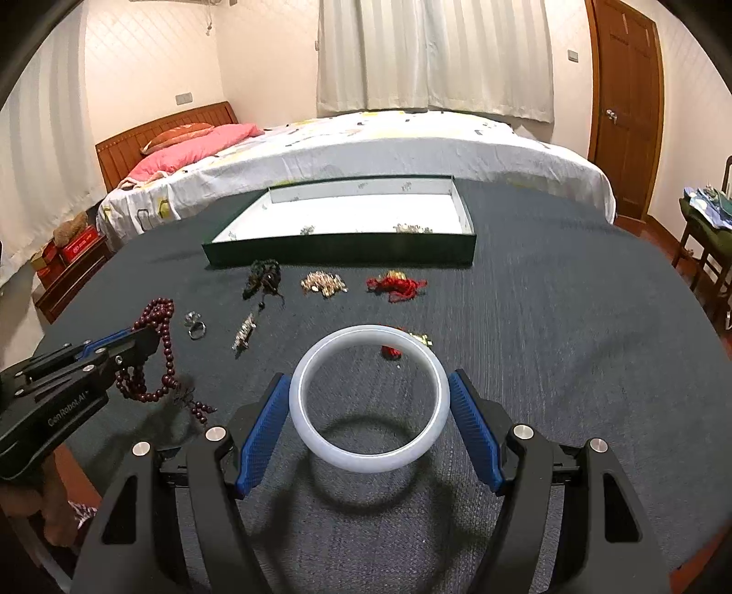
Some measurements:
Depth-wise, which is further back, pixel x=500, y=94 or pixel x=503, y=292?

pixel x=500, y=94

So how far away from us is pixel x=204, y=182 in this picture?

27.8 inches

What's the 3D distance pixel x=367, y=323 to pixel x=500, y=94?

76.4 inches

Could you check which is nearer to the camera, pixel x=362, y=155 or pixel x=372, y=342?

pixel x=372, y=342

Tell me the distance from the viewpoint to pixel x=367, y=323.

9.0 inches

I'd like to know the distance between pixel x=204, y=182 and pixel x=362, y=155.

20.3 inches

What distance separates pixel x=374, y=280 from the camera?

10.1 inches

